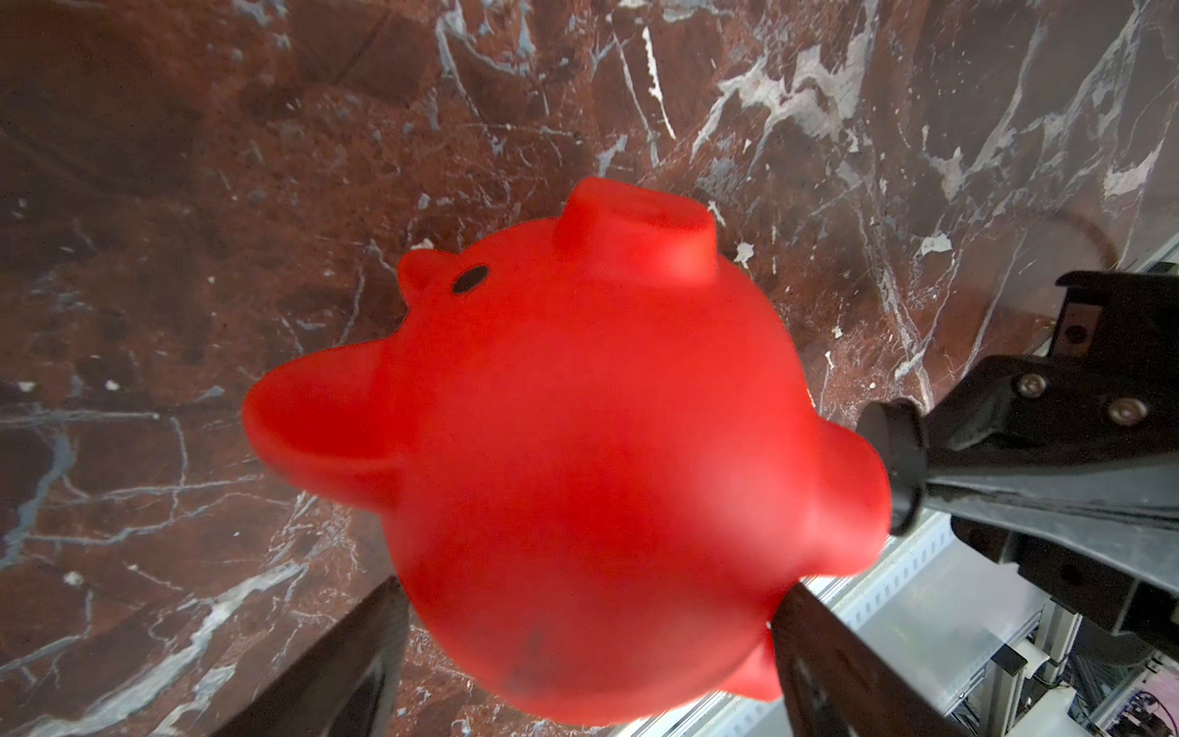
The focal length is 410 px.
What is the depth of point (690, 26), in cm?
13.6
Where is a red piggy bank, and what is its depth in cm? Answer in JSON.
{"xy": [599, 467], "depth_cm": 6.4}
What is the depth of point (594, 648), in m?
0.070
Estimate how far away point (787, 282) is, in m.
0.192
